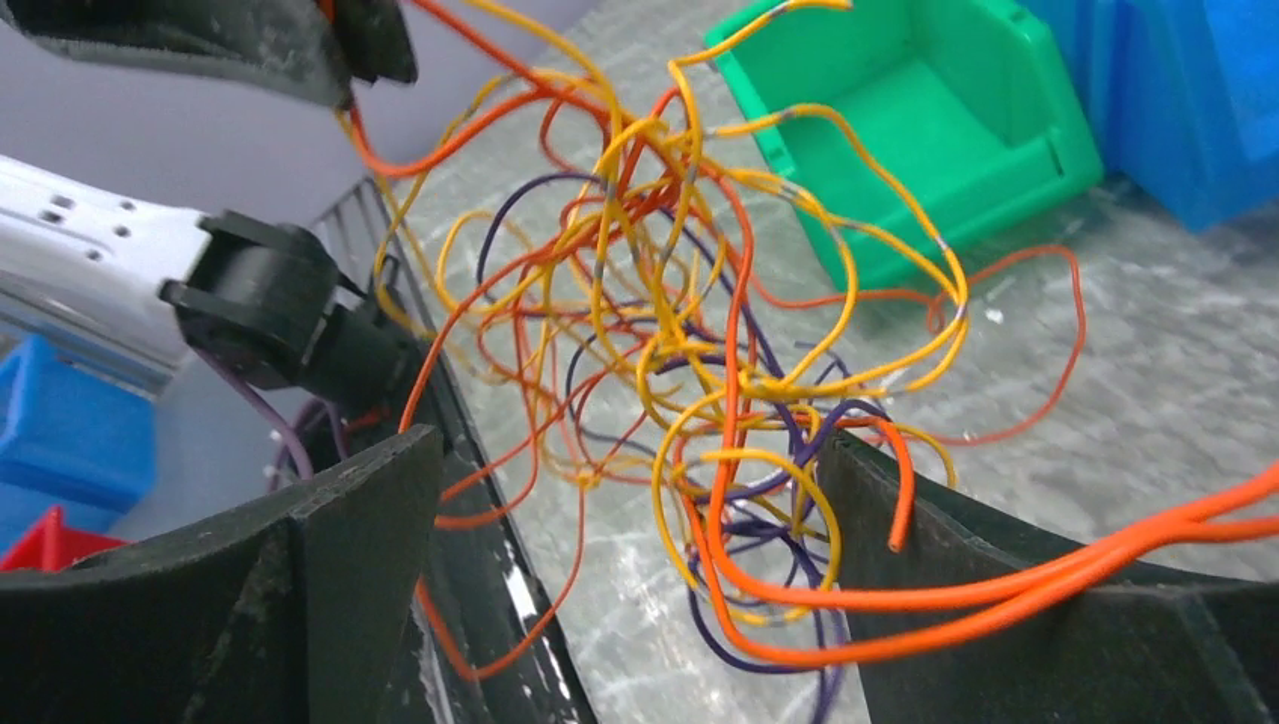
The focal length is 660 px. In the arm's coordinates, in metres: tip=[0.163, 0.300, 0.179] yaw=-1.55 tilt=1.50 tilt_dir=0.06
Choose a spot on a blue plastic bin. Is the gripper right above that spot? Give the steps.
Blue plastic bin: pixel (1169, 59)
Spot straight below the gripper: (827, 611)
Offset right in the image ≈ 0.166 m
Offset up in the image ≈ 0.139 m
Image right, in the arm's axes = (cos(yaw), sin(yaw)) = (cos(-1.55), sin(-1.55)) = (0.021, -1.000)
Image up, in the arm's axes = (-sin(yaw), cos(yaw)) = (1.000, 0.021)
Move = offset right × image right + offset up × image up = 0.166 × (0.021, -1.000) + 0.139 × (1.000, 0.021) = (0.142, -0.163) m
New position = tip + move = (0.163, 0.300) + (0.142, -0.163) = (0.305, 0.137) m
Length of the move = √(0.142² + (-0.163)²) = 0.216 m
Lined up (within 0.02 m)? 0.216 ≥ 0.02, so no
